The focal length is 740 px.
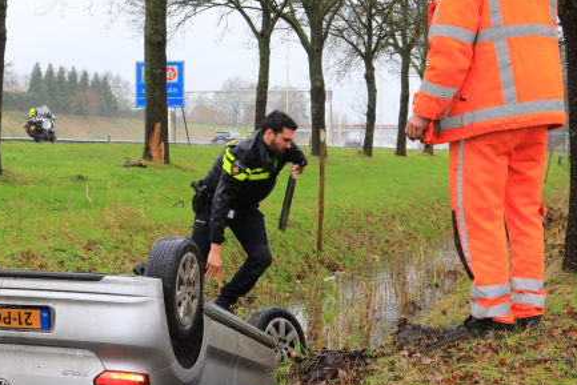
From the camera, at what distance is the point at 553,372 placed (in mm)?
3711

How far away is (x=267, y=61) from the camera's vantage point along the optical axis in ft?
82.7

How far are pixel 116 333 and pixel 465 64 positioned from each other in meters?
2.61

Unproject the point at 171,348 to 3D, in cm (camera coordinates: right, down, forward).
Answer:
(-48, 63, 298)

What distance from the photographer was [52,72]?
6433cm

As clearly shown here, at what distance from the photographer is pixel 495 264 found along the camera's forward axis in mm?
4396

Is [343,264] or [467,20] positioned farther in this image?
[343,264]

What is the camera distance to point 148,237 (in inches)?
357

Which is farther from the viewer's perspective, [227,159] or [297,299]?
[297,299]

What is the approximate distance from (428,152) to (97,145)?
69.4 ft

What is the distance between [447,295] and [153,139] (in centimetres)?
973

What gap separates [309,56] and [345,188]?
10.6 m

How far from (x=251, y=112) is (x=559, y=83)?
152ft

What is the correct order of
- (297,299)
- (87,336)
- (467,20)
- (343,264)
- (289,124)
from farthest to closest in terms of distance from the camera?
(343,264), (297,299), (289,124), (467,20), (87,336)

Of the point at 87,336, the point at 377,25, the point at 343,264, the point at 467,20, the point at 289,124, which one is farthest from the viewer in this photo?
the point at 377,25

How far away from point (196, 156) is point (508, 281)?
1806 centimetres

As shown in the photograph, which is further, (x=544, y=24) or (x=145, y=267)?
(x=544, y=24)

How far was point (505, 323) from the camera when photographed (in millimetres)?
4563

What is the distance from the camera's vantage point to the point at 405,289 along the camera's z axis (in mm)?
8969

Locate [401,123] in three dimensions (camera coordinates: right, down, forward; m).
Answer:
(5.33, -3.33, 36.00)

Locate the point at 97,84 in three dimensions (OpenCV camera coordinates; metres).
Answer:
(-17.09, -9.69, 64.42)

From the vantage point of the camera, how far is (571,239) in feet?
20.4

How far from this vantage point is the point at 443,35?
170 inches
